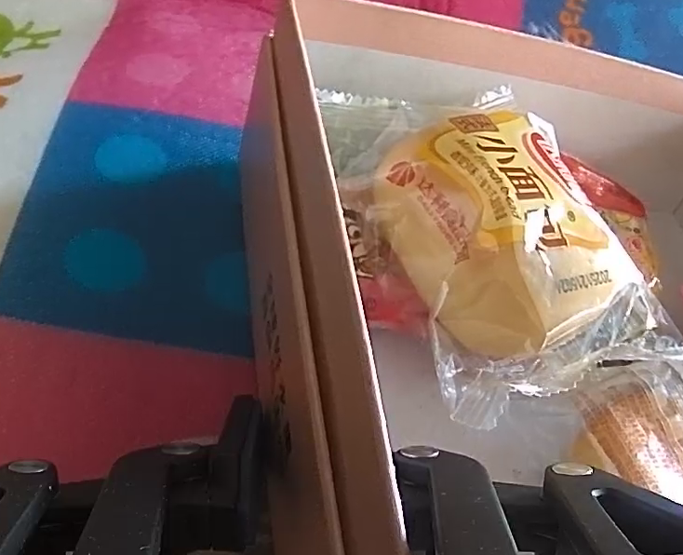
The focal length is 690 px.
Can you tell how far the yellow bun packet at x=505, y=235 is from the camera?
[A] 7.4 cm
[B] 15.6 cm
[B]
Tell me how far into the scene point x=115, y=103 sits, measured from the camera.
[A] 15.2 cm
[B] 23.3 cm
[B]
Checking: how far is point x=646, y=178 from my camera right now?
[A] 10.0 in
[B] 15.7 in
[A]
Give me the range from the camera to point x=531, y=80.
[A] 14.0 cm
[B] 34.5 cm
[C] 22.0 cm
[C]
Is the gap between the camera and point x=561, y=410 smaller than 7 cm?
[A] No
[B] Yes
[A]
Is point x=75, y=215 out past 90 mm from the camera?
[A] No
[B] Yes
[B]
